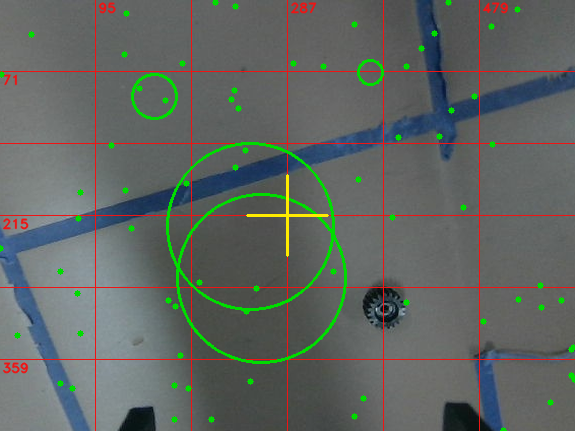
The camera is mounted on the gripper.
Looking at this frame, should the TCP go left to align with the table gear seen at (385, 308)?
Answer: nope
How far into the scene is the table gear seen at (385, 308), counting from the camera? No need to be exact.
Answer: 253 millimetres
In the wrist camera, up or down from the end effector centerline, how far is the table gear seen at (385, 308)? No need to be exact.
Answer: up by 14 millimetres
